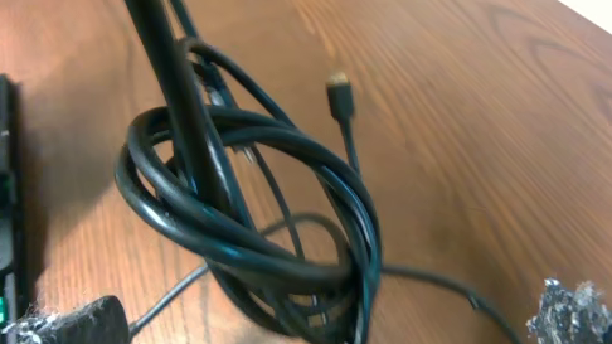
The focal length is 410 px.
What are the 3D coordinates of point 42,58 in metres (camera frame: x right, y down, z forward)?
(-0.367, -0.158, 0.586)

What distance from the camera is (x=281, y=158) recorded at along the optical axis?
44.4cm

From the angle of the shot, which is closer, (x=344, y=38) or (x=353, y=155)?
(x=353, y=155)

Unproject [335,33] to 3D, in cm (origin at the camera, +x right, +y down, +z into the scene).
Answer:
(4.2, -19.2, 57.3)

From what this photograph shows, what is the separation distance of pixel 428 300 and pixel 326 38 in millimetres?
380

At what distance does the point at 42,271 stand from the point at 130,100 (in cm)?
22.9

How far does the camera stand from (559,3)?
0.584 metres

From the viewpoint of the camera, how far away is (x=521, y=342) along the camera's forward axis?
311 mm

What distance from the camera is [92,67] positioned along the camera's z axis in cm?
56.6

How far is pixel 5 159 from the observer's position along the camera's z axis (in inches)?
17.03

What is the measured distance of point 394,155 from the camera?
1.427 feet

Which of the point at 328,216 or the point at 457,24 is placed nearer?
the point at 328,216

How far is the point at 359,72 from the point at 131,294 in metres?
0.359

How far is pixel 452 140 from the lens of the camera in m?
0.442

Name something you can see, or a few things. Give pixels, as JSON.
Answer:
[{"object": "small plug", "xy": [338, 87]}, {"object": "coil", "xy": [299, 255]}]

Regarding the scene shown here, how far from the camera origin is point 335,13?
603mm

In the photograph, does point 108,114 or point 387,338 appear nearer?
point 387,338
